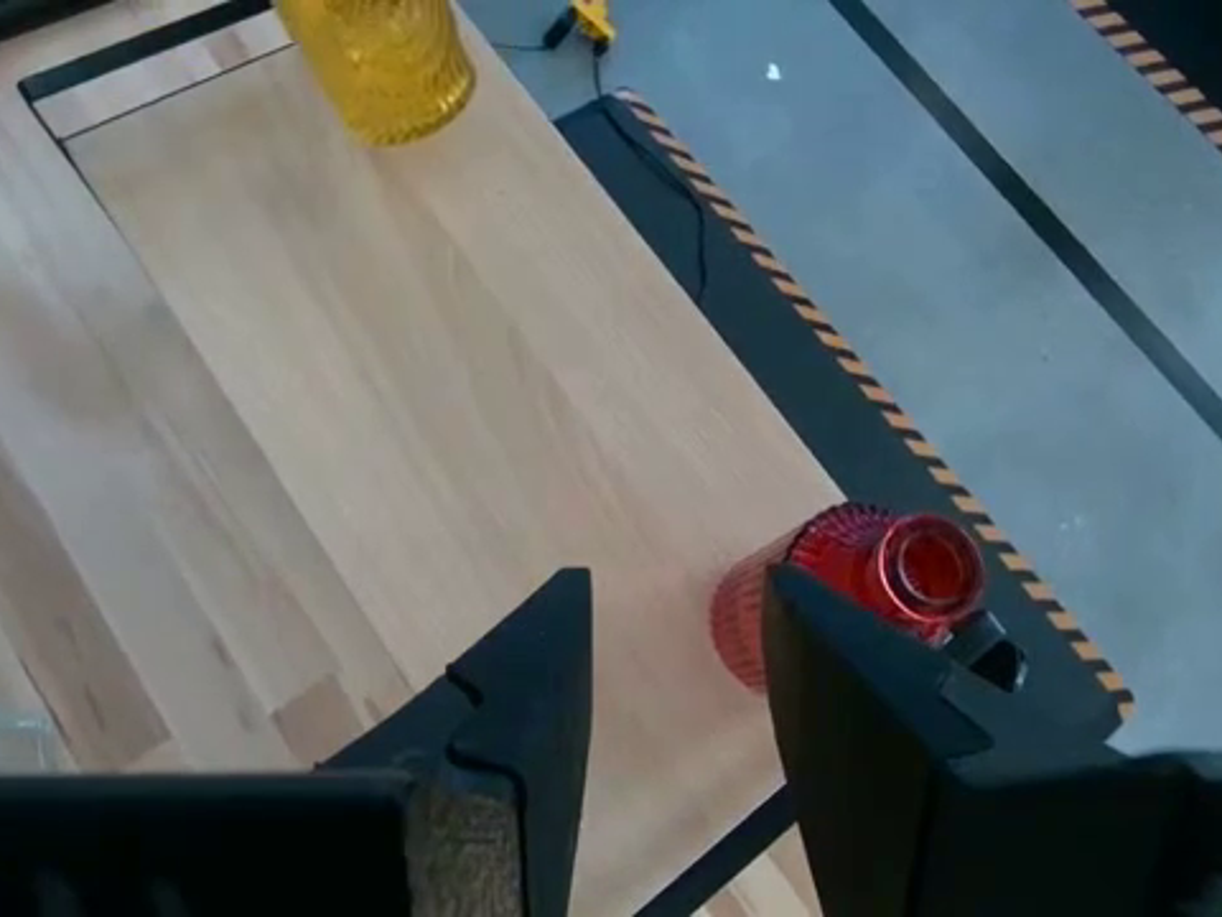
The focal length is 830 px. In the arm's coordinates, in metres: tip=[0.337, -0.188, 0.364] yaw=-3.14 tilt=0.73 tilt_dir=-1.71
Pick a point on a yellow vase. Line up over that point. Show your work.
Yellow vase: at (380, 47)
Spot straight below the gripper: (558, 711)
Offset right in the image ≈ -0.082 m
Offset up in the image ≈ 0.241 m
Image right, in the arm's axes = (cos(yaw), sin(yaw)) = (cos(-3.14), sin(-3.14)) = (-1.000, -0.002)
Image up, in the arm's axes = (-sin(yaw), cos(yaw)) = (0.002, -1.000)
Move = offset right × image right + offset up × image up = -0.082 × (-1.000, -0.002) + 0.241 × (0.002, -1.000) = (0.082, -0.241) m
New position = tip + move = (0.337, -0.188) + (0.082, -0.241) = (0.419, -0.429) m
Length of the move = √(0.082² + (-0.241)²) = 0.255 m
Lined up already (within 0.02 m)? 0.255 ≥ 0.02, so no
